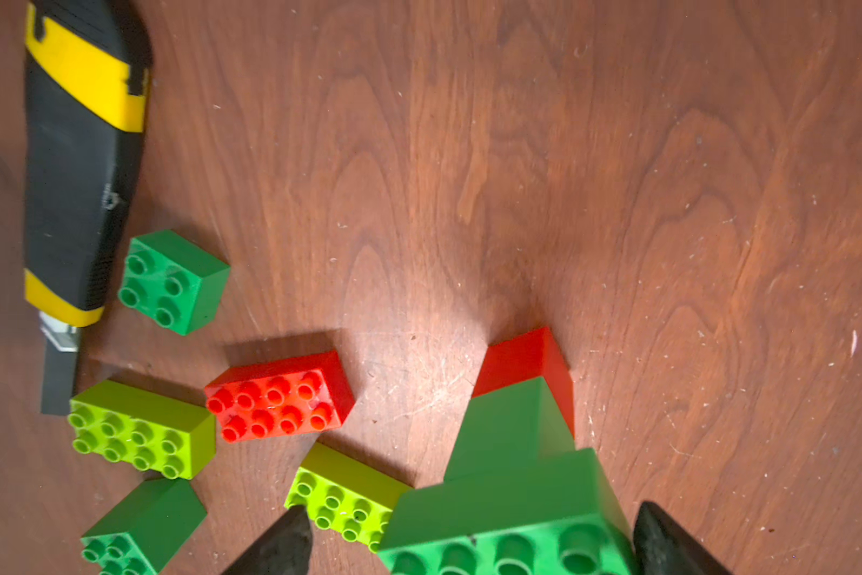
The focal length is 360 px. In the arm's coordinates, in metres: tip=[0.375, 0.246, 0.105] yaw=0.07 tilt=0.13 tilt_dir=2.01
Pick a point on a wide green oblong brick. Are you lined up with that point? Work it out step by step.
Wide green oblong brick: pixel (137, 537)
Where the gripper would land: (476, 525)
Gap right in the picture ≈ -0.182 m
Gap up in the picture ≈ -0.088 m
Picture right, in the arm's axes = (cos(yaw), sin(yaw)) = (cos(0.07), sin(0.07)) = (0.998, 0.070)
Picture up, in the arm's axes = (-sin(yaw), cos(yaw)) = (-0.070, 0.998)
Move = gap right × picture right + gap up × picture up = -0.182 × (0.998, 0.070) + (-0.088) × (-0.070, 0.998) = (-0.175, -0.101) m
Target = tip + move = (0.375, 0.246) + (-0.175, -0.101) = (0.200, 0.145) m
Length of the move = √((-0.175)² + (-0.101)²) = 0.202 m
Lined up (within 0.02 m)? 0.202 ≥ 0.02, so no
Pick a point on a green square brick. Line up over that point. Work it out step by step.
Green square brick: pixel (173, 282)
Where the gripper would land: (476, 525)
Gap right in the picture ≈ -0.134 m
Gap up in the picture ≈ 0.039 m
Picture right, in the arm's axes = (cos(yaw), sin(yaw)) = (cos(0.07), sin(0.07)) = (0.998, 0.070)
Picture up, in the arm's axes = (-sin(yaw), cos(yaw)) = (-0.070, 0.998)
Move = gap right × picture right + gap up × picture up = -0.134 × (0.998, 0.070) + 0.039 × (-0.070, 0.998) = (-0.136, 0.030) m
Target = tip + move = (0.375, 0.246) + (-0.136, 0.030) = (0.239, 0.276) m
Length of the move = √((-0.136)² + 0.030²) = 0.139 m
Lined up already (within 0.02 m)? 0.139 ≥ 0.02, so no
